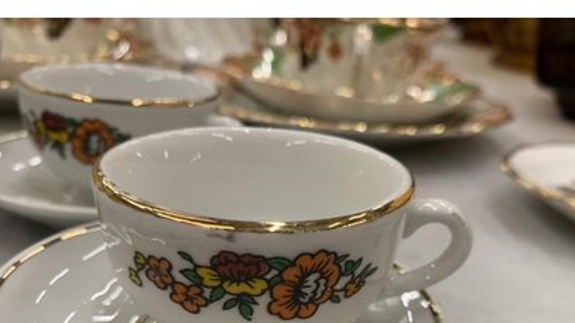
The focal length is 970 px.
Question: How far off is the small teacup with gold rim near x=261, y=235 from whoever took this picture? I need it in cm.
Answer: 26.8 cm

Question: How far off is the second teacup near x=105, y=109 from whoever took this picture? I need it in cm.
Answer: 38.7 cm

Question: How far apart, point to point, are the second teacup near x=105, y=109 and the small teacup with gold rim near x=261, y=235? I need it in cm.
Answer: 14.8 cm

